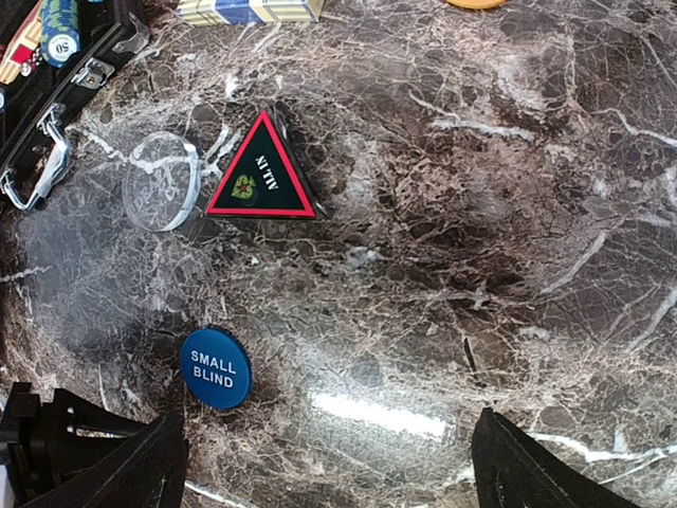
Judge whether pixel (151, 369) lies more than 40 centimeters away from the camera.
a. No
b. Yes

a. No

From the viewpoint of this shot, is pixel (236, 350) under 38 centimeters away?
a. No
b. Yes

b. Yes

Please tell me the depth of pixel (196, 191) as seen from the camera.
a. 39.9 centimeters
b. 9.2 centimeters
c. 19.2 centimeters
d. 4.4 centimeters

c. 19.2 centimeters

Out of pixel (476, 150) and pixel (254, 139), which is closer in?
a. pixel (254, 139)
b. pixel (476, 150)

b. pixel (476, 150)

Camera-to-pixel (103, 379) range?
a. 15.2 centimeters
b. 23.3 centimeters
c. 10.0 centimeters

b. 23.3 centimeters

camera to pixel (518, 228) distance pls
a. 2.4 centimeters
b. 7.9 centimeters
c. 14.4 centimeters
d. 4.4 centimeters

c. 14.4 centimeters

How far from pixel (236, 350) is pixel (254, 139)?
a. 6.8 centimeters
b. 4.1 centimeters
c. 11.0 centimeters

c. 11.0 centimeters

